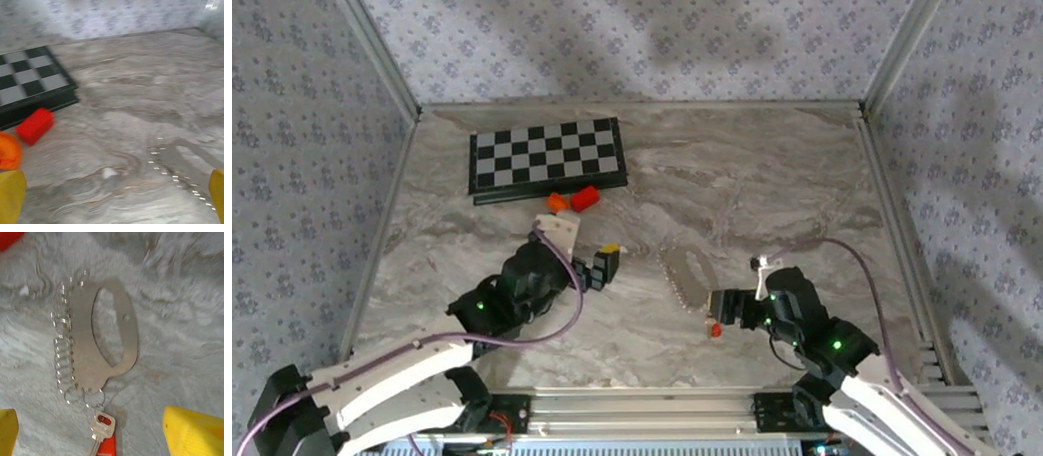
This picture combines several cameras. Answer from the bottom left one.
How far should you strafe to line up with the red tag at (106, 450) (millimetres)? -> Right 16 millimetres.
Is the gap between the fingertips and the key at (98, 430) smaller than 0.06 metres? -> No.
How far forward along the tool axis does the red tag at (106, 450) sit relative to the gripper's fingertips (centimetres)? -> ~4.6 centimetres.
